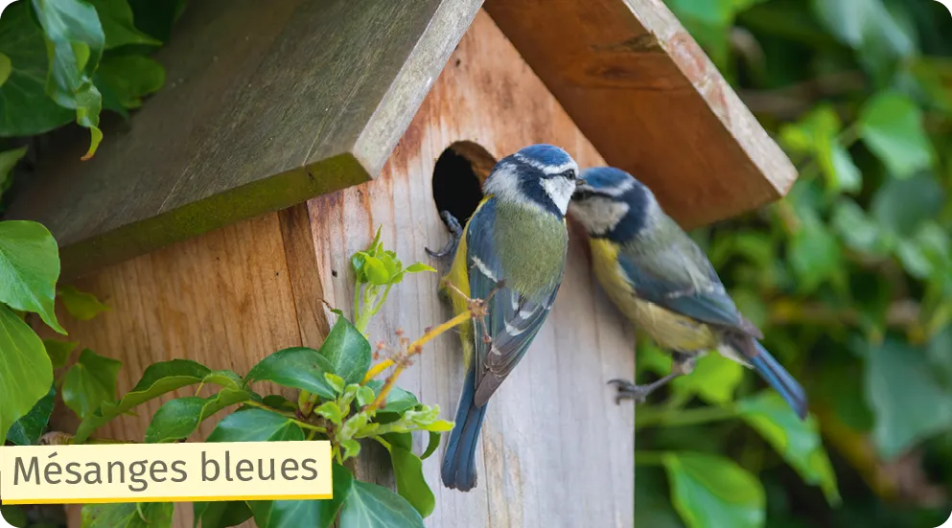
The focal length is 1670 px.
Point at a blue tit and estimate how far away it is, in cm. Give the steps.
Position in the image: (505, 283)
Endpoints: (451, 487), (540, 145)
Span in pixels = √((540 − 451)² + (487 − 145)²) = 353 px
Real span ≈ 10.9 cm
Depth = focal length × real span ÷ span in pixels = 1670 × 10.9 ÷ 353 = 51.6 cm
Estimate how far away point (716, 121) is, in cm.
55.5
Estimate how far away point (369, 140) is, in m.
0.45
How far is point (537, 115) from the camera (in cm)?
55.9
